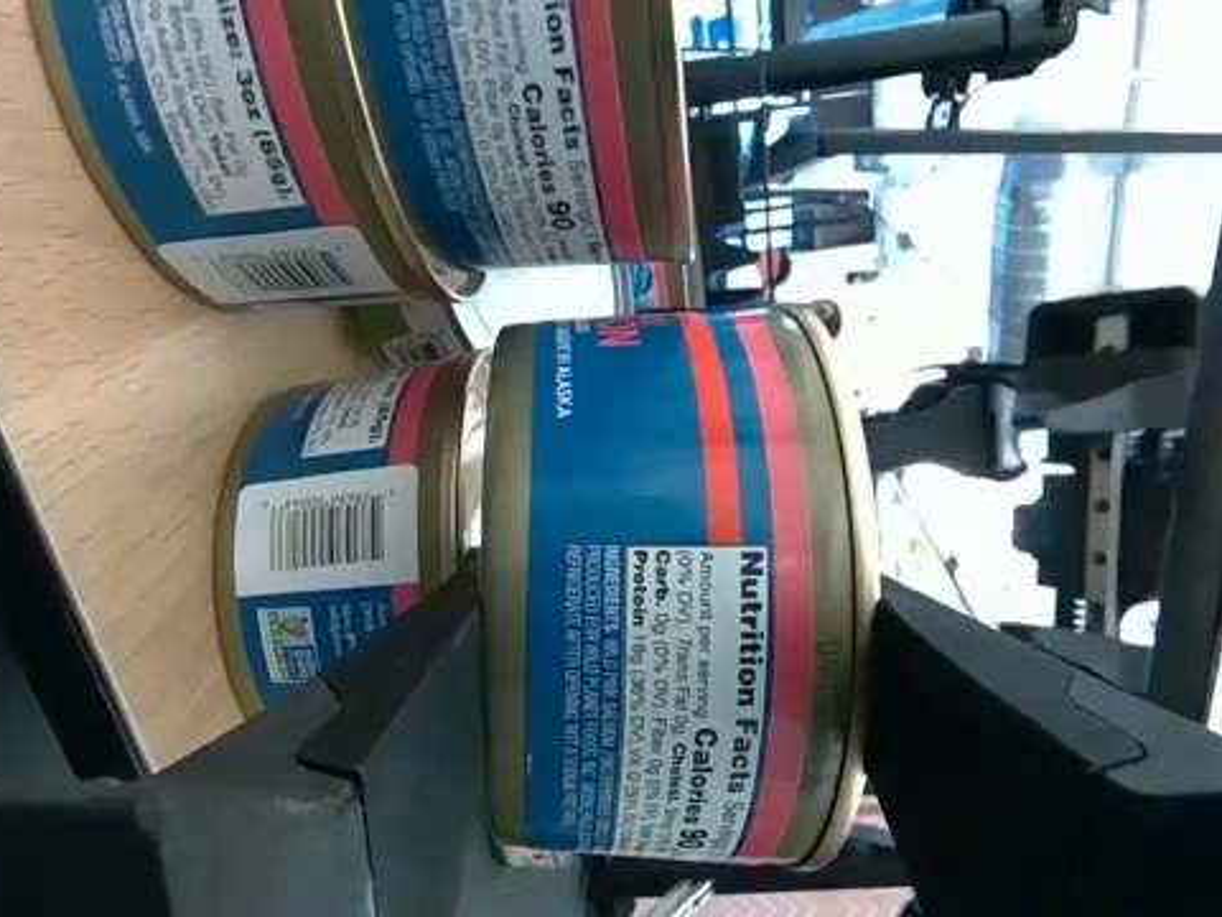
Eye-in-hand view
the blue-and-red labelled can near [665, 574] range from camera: 91 millimetres
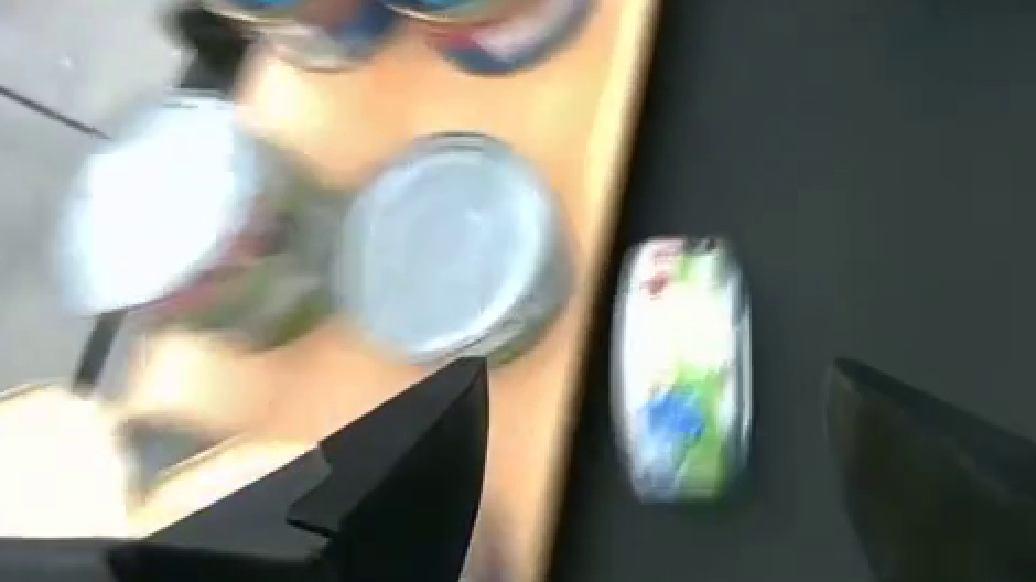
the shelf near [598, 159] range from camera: 272 millimetres
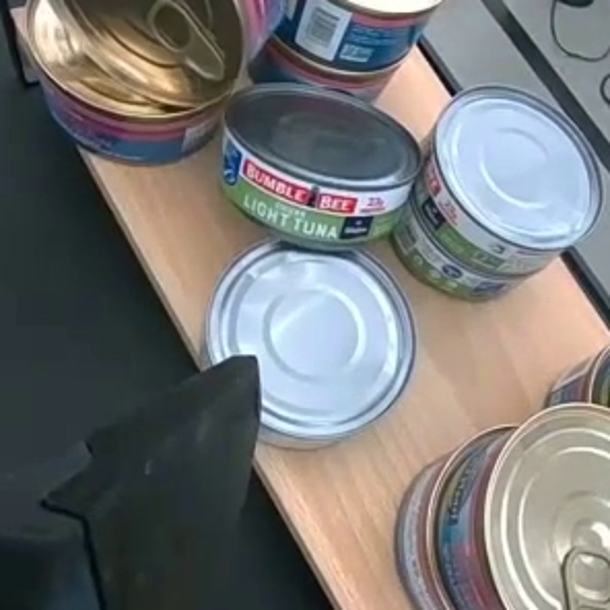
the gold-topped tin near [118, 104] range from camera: 263 millimetres
